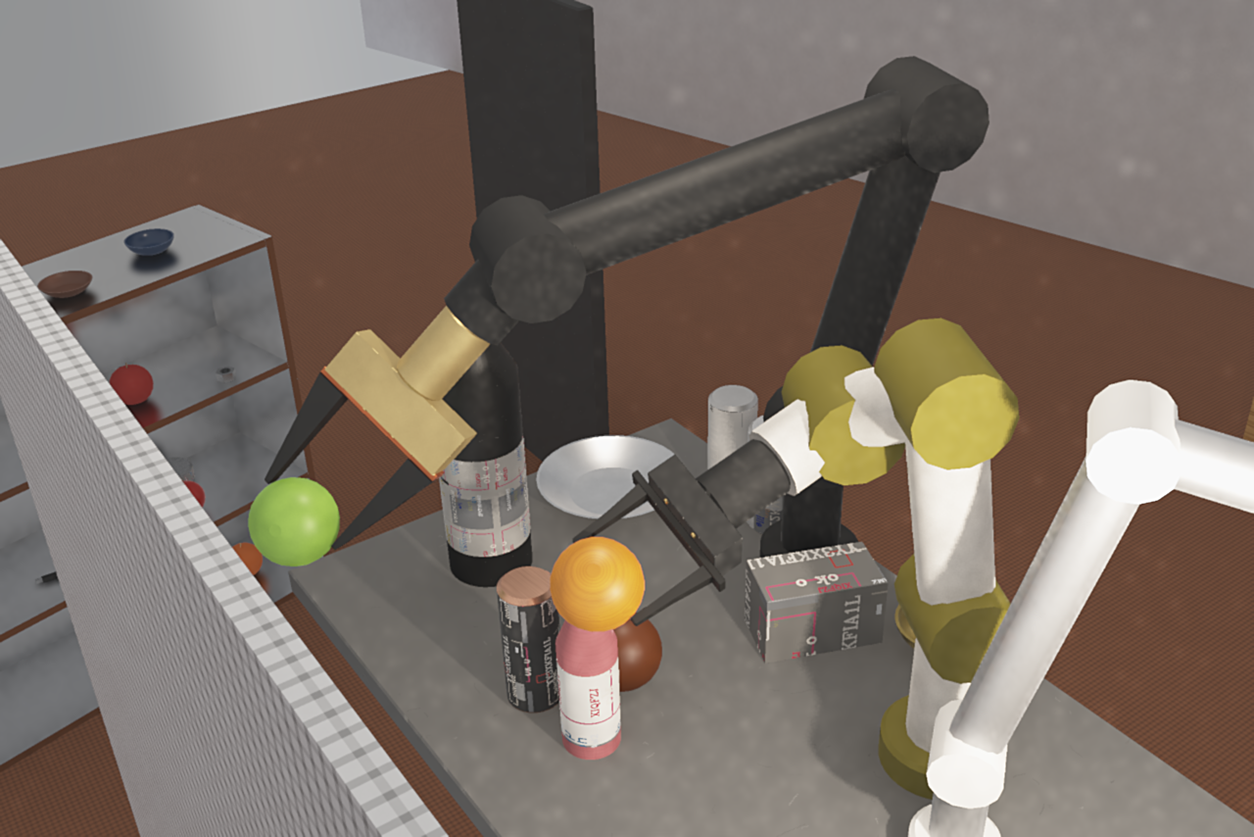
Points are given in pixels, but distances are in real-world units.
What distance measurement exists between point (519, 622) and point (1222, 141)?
11.060 ft

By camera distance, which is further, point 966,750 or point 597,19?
point 597,19

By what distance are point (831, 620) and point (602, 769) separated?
0.859 feet

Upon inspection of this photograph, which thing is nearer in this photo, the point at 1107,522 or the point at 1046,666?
the point at 1107,522

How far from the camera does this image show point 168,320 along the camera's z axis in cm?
263.3

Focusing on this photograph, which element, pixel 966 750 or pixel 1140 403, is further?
pixel 966 750

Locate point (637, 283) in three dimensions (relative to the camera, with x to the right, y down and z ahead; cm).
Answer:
(3.2, -41.4, 406.2)

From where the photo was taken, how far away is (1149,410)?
2.627 ft

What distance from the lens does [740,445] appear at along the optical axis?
4.673 feet

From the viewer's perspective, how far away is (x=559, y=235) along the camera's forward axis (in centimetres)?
104.3

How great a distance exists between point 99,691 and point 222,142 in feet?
14.17

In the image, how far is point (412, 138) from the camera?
17.135ft

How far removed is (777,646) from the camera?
1.25m

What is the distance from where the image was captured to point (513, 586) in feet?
3.79

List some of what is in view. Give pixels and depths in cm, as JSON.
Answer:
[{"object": "bottle", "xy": [488, 474], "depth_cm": 129.5}, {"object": "plate", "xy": [598, 473], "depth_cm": 153.2}]

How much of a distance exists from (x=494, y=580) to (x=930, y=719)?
47.9 centimetres

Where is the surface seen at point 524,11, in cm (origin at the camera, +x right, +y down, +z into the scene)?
(-20.2, -80.4, 261.1)

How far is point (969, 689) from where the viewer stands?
0.96m
